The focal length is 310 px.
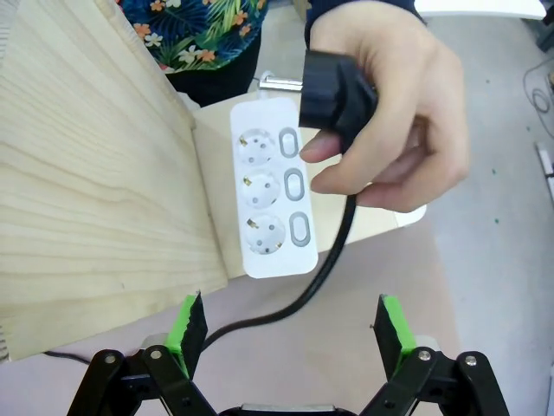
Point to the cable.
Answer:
[325, 264]

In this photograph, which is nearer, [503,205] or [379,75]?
[379,75]

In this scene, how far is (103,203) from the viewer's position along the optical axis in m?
0.12

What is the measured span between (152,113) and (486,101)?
1.73 meters

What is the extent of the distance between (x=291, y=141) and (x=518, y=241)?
148.0 centimetres

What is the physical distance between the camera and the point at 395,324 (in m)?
0.11

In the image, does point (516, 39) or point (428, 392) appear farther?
point (516, 39)

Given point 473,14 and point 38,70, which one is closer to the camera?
point 38,70

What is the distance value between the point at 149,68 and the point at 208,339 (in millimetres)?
306

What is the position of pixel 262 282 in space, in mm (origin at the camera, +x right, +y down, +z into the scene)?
(-18, 79, 369)

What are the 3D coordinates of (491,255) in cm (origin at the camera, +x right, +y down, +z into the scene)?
(98.4, 18.1, 120.8)

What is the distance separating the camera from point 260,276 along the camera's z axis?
280 mm

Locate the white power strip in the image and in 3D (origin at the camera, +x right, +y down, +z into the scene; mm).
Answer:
[270, 185], at (-7, -28, 297)

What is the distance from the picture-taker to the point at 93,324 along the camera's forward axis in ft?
0.30

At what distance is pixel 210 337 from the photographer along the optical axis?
14.21 inches

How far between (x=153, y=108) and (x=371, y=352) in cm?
35.1

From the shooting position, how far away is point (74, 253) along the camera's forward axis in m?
0.09

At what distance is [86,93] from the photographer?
0.12 metres

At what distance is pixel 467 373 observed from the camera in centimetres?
7.4
